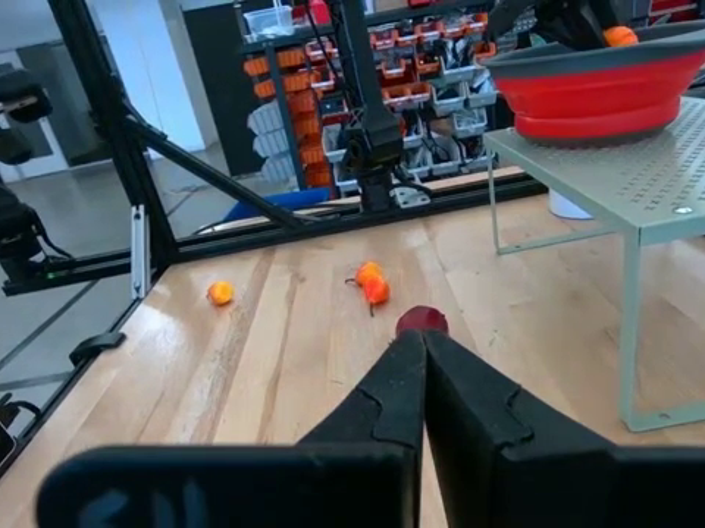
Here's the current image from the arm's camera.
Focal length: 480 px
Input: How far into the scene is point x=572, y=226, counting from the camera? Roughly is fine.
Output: The depth is 63 centimeters.
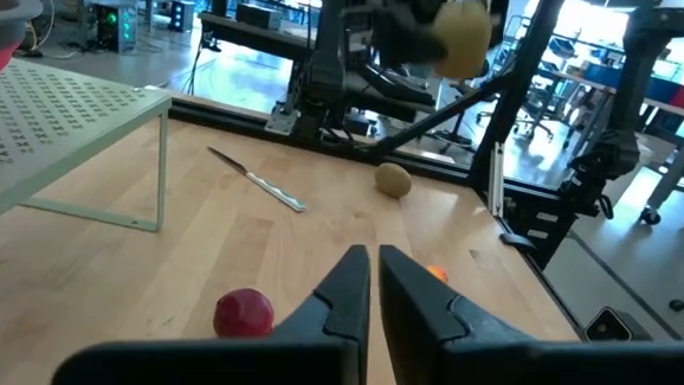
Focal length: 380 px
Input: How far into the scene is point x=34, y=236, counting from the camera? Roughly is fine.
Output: The depth is 37 centimeters.
